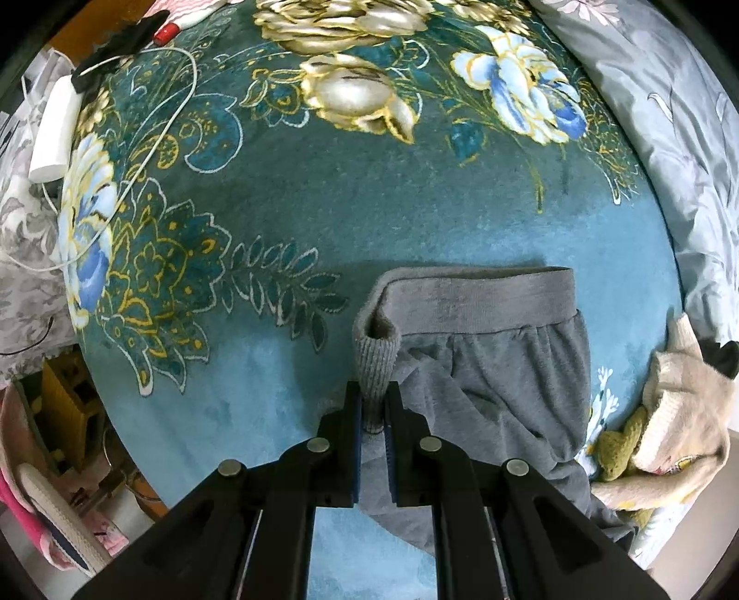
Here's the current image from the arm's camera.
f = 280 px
Q1. Need depth of point (279, 132) from the camera. (Unit: cm) Just the number.
A1. 18

Q2. How do point (453, 190) and point (586, 445) compare, which is closer to the camera?
A2. point (453, 190)

Q3. How much distance separates the camera from point (343, 245) in cm? Just the number.
A3. 20

Q4. Give the depth of the teal floral blanket @ (323, 194) relative to the camera. (Unit: cm) Just the number.
A4. 19

Q5. What's the distance between the teal floral blanket @ (323, 194) and point (252, 363) in cm? Just the number.
A5. 13

Q6. Estimate the distance from the camera to point (244, 217). (Unit: cm) Just the number.
A6. 19

